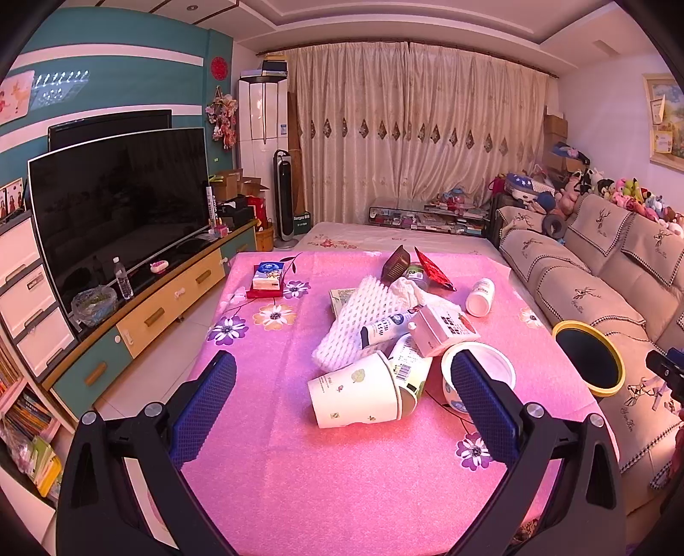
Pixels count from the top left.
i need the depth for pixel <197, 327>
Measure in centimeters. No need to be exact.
Pixel <197, 327> sits about 148 centimeters away.
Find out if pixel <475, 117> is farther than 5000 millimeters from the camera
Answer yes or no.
No
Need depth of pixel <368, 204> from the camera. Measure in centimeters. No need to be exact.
Its depth is about 298 centimeters.
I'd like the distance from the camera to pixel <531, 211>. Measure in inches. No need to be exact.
It's roughly 73 inches from the lens.
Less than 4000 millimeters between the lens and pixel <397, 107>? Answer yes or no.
Yes
